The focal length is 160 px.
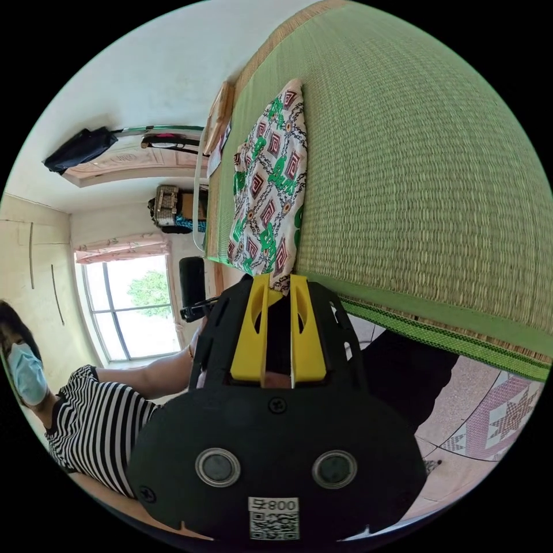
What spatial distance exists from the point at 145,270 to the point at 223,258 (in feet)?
9.704

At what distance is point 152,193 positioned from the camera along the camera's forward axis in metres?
1.903

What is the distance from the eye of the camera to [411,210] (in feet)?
0.326

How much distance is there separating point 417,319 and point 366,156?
0.551ft

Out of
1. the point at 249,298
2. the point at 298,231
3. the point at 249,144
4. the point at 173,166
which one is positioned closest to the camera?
the point at 249,298

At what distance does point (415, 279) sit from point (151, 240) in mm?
3340

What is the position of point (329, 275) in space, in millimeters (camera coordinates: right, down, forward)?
(61, -6, 186)

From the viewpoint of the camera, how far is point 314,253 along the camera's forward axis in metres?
0.209

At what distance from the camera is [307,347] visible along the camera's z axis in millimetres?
71

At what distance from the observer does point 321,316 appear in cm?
8.5

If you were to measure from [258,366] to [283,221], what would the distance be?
0.221m

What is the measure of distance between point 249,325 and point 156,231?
329.3cm

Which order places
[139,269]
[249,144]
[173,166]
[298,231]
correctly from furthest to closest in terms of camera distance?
[139,269]
[173,166]
[249,144]
[298,231]

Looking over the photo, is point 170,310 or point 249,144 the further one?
point 170,310

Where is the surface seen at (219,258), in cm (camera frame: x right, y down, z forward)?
(-28.0, -10.1, 73.1)

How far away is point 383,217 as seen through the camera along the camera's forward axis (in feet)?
0.404

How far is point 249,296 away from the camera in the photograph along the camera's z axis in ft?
0.319

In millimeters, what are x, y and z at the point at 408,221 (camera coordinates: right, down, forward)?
(110, -50, 103)

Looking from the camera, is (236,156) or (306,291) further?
(236,156)

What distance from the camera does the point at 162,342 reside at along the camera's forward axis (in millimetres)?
2970

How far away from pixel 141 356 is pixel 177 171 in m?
3.887

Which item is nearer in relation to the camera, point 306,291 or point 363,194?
point 306,291

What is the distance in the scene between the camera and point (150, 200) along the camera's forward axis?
1892mm
